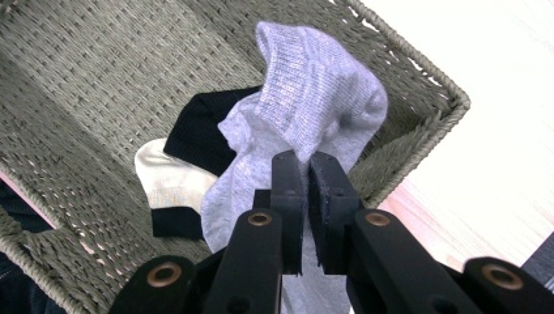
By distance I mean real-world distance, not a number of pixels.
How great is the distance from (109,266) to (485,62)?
1.283 feet

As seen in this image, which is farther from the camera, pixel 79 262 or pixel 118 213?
pixel 118 213

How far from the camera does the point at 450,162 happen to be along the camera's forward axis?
0.921 feet

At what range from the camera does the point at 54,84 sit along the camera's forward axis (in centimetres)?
29.5

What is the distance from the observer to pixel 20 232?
0.187 meters

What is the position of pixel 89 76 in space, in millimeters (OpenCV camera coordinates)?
(-195, -84, 294)

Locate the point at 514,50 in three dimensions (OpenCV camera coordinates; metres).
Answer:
(0.235, -0.105, 0.279)

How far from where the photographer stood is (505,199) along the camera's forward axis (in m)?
0.278

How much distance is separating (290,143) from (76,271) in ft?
0.603

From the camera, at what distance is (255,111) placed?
0.423 ft

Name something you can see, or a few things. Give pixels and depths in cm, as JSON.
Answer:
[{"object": "cream sock", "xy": [166, 179], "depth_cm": 26.1}, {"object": "grey sock", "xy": [307, 111], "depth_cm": 11.8}, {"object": "black sock", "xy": [196, 134], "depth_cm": 26.7}]

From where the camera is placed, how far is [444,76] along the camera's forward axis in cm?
16.4

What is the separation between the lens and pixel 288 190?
0.084m

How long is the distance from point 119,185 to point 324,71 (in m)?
0.260

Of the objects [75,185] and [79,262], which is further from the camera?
[75,185]

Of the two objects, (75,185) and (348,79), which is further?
(75,185)

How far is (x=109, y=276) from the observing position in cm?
21.7

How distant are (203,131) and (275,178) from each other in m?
0.191
